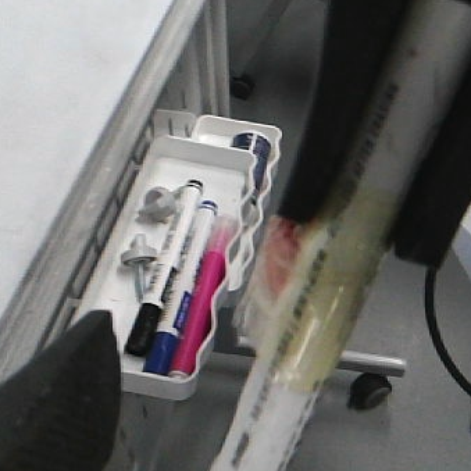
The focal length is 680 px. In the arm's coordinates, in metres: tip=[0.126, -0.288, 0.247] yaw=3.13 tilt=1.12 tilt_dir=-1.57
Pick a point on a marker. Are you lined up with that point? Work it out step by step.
Marker: at (309, 363)
Going straight down, the gripper lands at: (296, 448)
Gap right in the image ≈ 0.002 m
Gap up in the image ≈ 0.011 m
Image right, in the arm's axes = (cos(yaw), sin(yaw)) = (cos(3.13), sin(3.13)) = (-1.000, 0.012)
Image up, in the arm's axes = (-sin(yaw), cos(yaw)) = (-0.012, -1.000)
Move = gap right × image right + gap up × image up = 0.002 × (-1.000, 0.012) + 0.011 × (-0.012, -1.000) = (-0.002, -0.011) m
New position = tip + move = (0.126, -0.288) + (-0.002, -0.011) = (0.124, -0.299) m
Distance to move = √((-0.002)² + (-0.011)²) = 0.011 m
Lined up (within 0.02 m)? 0.011 < 0.02, so yes
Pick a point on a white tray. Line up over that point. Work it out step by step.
White tray: at (174, 385)
Going straight down, the gripper lands at: (296, 448)
Gap right in the image ≈ -0.071 m
Gap up in the image ≈ 0.133 m
Image right, in the arm's axes = (cos(yaw), sin(yaw)) = (cos(3.13), sin(3.13)) = (-1.000, 0.012)
Image up, in the arm's axes = (-sin(yaw), cos(yaw)) = (-0.012, -1.000)
Move = gap right × image right + gap up × image up = -0.071 × (-1.000, 0.012) + 0.133 × (-0.012, -1.000) = (0.069, -0.134) m
New position = tip + move = (0.126, -0.288) + (0.069, -0.134) = (0.195, -0.422) m
Distance to move = √(0.069² + (-0.134)²) = 0.151 m
Lined up before moving (within 0.02 m)? 0.151 ≥ 0.02, so no
